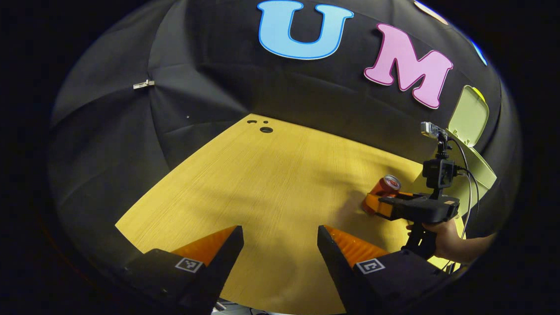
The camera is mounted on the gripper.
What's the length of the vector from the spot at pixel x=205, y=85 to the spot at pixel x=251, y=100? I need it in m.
Around 0.226 m
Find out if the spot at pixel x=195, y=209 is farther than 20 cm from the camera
Yes
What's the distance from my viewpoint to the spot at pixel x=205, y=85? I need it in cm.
Around 58.3 cm
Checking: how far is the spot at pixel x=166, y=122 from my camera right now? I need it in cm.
Around 56.4 cm
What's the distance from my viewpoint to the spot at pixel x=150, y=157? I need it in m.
Around 0.555 m
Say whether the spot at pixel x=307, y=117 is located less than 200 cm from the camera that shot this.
Yes
